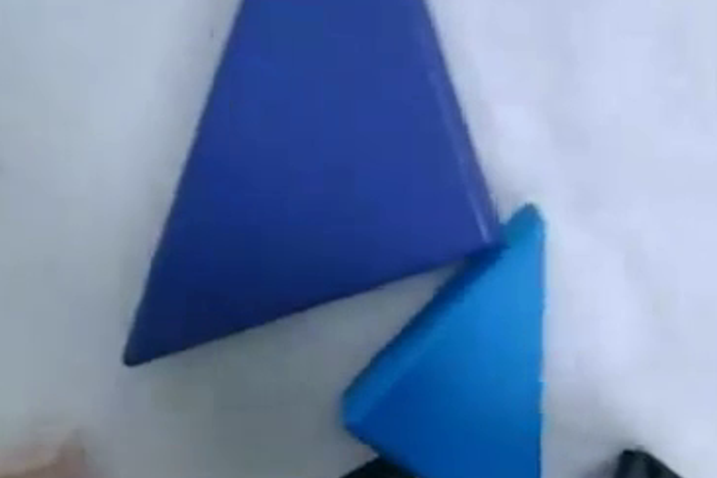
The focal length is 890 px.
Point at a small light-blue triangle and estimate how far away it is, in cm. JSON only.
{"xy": [469, 384], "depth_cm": 11.4}
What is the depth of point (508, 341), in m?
0.112
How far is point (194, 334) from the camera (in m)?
0.117
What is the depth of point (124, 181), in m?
0.109
